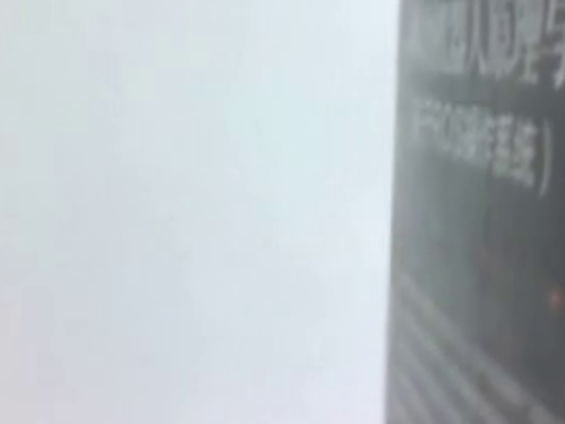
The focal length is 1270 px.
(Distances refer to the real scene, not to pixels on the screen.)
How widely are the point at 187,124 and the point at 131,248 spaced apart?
44mm

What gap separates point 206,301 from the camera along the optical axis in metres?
0.400

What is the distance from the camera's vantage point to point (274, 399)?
40.6 cm

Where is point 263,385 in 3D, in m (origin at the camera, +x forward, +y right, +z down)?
(0.405, -0.006, 0.055)

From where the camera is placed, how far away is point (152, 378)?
0.406 metres

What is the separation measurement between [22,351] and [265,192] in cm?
9.6

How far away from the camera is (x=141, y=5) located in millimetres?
382

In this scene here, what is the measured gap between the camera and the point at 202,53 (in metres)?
0.384

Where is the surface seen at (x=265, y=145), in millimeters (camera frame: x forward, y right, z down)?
(388, -5, -20)

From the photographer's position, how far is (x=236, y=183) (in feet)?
1.284

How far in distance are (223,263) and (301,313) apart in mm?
29

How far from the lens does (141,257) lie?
1.307 ft

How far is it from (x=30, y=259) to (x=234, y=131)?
3.07 inches

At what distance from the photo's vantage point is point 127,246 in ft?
1.305

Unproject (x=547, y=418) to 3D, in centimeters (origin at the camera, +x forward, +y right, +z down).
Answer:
(16.4, 3.3, 2.6)

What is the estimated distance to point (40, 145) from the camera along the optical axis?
39.4 cm
